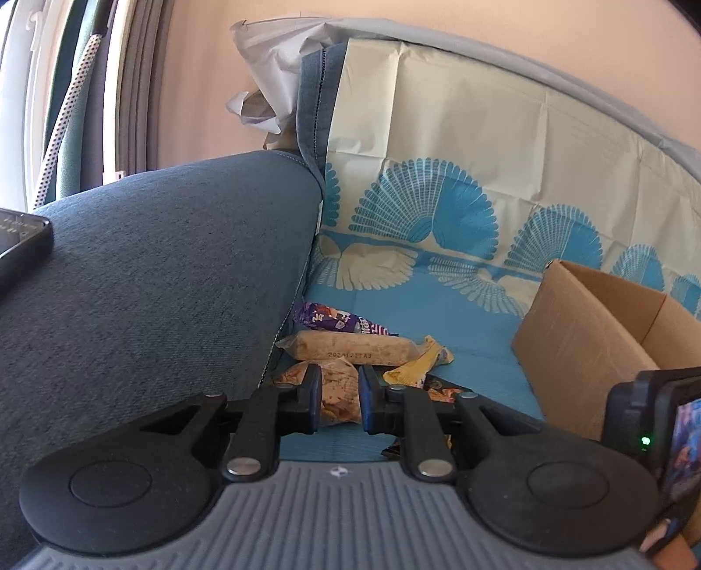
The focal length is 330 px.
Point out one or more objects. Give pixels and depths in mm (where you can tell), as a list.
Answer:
- phone (18, 245)
- cracker bag (335, 372): 258 mm

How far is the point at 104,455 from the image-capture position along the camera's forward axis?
0.173ft

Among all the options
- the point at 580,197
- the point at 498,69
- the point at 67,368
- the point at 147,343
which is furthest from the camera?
the point at 580,197

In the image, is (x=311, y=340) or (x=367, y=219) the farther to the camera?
(x=367, y=219)

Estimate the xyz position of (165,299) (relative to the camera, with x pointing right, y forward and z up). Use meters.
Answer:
(-0.072, 0.121, -0.003)

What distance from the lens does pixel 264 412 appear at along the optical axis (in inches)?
3.29

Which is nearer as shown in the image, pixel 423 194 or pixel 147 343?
pixel 147 343

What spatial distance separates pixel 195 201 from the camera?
19.3 centimetres

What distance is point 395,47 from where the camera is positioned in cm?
47.3

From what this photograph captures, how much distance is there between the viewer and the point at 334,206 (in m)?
0.54

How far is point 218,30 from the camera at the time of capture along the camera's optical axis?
22.50 inches

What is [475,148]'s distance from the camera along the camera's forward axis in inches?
20.20

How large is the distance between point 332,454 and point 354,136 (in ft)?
1.55

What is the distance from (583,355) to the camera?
0.24 metres

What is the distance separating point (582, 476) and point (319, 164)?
54.6 cm

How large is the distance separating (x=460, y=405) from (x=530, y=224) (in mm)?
584

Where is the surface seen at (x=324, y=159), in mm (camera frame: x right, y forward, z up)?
(-28, 517, 226)

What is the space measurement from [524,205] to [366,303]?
37.4 centimetres
